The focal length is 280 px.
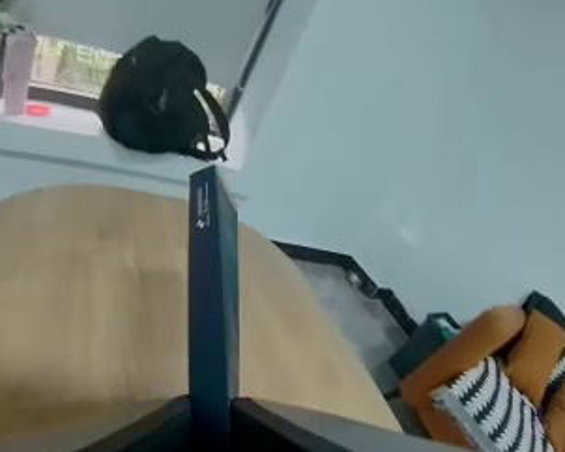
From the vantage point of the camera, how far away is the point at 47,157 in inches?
26.65

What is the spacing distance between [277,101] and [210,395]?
0.99 metres

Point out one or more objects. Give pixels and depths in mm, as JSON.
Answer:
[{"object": "dark blue strip", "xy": [208, 318], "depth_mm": 110}]

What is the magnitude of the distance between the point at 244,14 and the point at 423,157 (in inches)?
43.24

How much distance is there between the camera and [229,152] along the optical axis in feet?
3.40

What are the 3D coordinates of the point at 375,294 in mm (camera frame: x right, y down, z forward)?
(533, 375, 1590)

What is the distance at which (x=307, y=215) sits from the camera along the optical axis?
1.37 m

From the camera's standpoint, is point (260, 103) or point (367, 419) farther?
point (260, 103)

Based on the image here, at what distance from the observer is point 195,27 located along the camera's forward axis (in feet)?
2.95

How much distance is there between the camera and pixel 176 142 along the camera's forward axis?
82.5 cm

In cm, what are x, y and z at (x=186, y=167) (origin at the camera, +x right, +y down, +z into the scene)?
(-32.4, -20.9, 93.3)

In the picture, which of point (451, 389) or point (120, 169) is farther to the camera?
point (120, 169)

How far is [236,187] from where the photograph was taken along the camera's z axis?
109.2 cm

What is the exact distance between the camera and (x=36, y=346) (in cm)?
16.6

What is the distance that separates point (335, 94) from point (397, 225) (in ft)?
2.85

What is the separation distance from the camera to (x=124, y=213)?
37.8 centimetres

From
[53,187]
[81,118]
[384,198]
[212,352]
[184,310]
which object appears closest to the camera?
[212,352]

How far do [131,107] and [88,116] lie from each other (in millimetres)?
292
